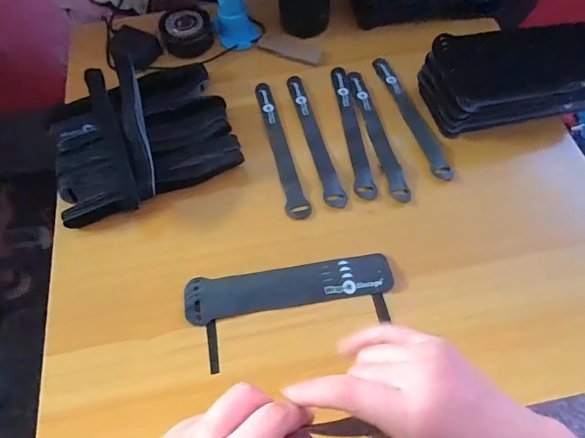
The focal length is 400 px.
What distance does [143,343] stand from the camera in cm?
36.1

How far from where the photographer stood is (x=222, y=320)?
1.235 feet

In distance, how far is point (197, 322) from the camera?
0.37 meters

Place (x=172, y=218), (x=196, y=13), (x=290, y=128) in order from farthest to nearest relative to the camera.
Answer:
(x=196, y=13) > (x=290, y=128) > (x=172, y=218)

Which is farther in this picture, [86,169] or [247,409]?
[86,169]

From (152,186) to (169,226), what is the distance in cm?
4.8

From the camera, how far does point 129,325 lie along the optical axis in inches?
15.15

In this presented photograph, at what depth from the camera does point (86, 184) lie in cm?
44.4

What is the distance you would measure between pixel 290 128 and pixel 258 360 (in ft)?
0.91

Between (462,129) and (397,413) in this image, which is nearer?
(397,413)

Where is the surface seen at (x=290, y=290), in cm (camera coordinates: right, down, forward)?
(-0.2, 6.9, 38.7)

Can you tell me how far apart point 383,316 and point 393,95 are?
29.6cm

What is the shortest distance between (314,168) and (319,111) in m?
0.09

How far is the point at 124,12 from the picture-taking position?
65.1 centimetres

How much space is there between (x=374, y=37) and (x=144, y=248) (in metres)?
0.45

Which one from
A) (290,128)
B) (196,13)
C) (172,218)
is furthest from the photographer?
(196,13)

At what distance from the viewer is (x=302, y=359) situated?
36.0 centimetres

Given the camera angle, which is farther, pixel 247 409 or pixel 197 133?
pixel 197 133

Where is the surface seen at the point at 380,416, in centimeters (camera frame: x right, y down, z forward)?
(4.5, 10.1, 20.3)

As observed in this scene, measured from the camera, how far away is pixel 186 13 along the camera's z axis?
1.905 ft

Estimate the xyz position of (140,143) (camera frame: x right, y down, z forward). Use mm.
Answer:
(-169, -85, 441)

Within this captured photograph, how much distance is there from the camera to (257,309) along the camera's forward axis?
0.38m

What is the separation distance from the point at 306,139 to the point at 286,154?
34 mm
